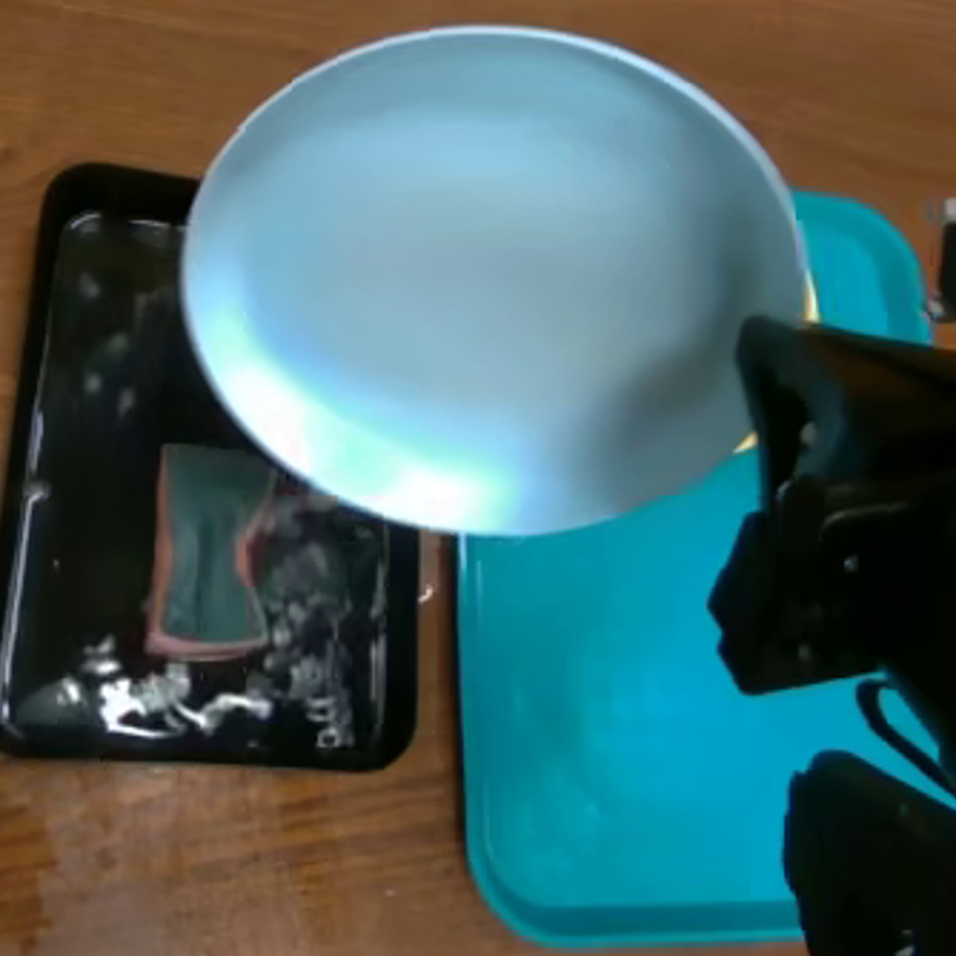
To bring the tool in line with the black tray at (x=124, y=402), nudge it left.
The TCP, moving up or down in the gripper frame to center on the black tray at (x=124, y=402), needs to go 0.096 m down.
